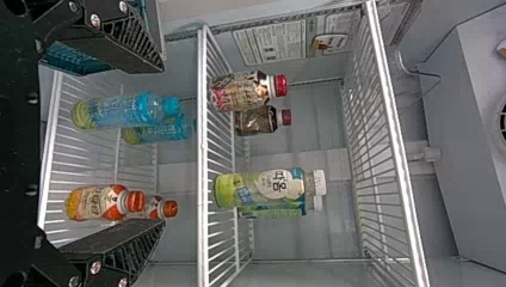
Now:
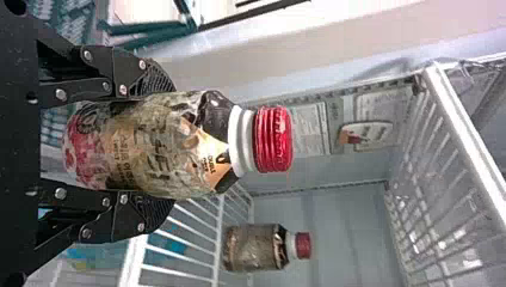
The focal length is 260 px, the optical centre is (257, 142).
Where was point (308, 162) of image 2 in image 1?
[290, 63]
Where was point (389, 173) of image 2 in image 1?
[344, 73]
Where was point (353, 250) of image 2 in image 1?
[317, 126]
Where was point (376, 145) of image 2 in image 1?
[337, 51]
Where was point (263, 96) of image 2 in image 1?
[265, 15]
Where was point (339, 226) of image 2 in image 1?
[308, 111]
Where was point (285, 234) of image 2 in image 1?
[275, 111]
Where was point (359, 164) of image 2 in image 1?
[325, 65]
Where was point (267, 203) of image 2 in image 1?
hidden
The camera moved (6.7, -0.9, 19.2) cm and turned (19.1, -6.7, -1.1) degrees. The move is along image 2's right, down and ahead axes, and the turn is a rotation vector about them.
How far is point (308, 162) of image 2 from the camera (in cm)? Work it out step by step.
Match in image 1: (290, 63)
Lens distortion: small
Without the rotation = (290, 63) rotated by (-19.1, 6.7, 1.1) degrees = (320, 152)
Parallax in x = 320 - 308 = 12 px
Pixels from centre = 320 - 257 = 63 px
Depth = (focal length * move right - pixels from centre * move ahead) / parallax = (260 * 6.7 - 63 * 19.2) / 12 = (1742 - 1209.6) / 12 = 532.4 / 12 = 44.4 cm
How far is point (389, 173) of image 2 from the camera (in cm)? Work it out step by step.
Match in image 1: (344, 73)
Lens distortion: small
Without the rotation = (344, 73) rotated by (-19.1, 6.7, 1.1) degrees = (377, 162)
Parallax in x = 377 - 389 = -12 px
Pixels from centre = 377 - 257 = 120 px
Depth = (focal length * move right - pixels from centre * move ahead) / parallax = (260 * 6.7 - 120 * 19.2) / (-12) = (1742 - 2304) / (-12) = -562 / (-12) = 46.8 cm
